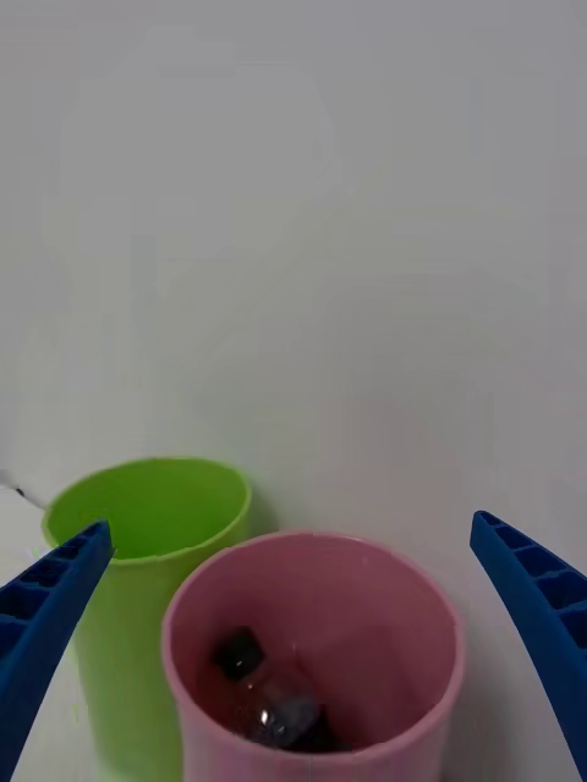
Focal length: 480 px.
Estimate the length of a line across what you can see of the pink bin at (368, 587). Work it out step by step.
Actual size ~ 15.0 cm
Edge pixels: (163, 657), (464, 657)
Apparent size = 464 - 163 = 301 px
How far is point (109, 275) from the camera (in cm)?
52.1
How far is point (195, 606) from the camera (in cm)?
30.1
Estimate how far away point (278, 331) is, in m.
0.391
